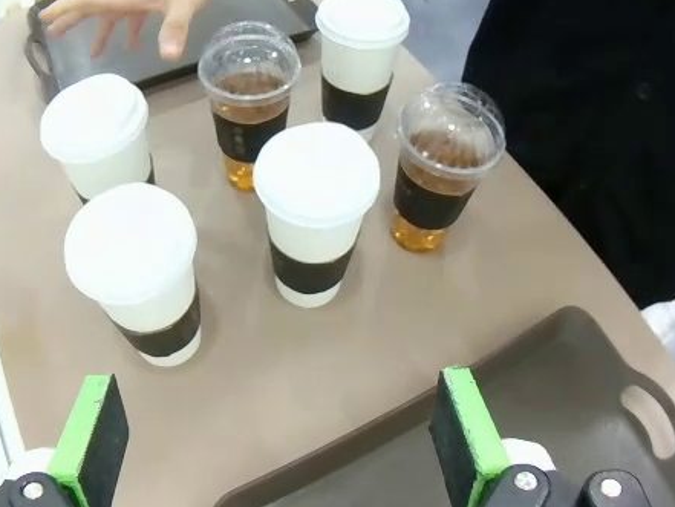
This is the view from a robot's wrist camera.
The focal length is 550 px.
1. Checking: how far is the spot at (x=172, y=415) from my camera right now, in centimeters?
44.0 cm.
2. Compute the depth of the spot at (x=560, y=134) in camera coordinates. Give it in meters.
0.599 m.
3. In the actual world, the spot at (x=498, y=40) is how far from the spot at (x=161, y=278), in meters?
0.517 m.
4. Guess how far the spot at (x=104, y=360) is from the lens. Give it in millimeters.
460 mm.
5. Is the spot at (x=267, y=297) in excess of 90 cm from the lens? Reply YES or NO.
NO.
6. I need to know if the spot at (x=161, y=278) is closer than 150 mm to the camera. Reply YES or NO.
NO.
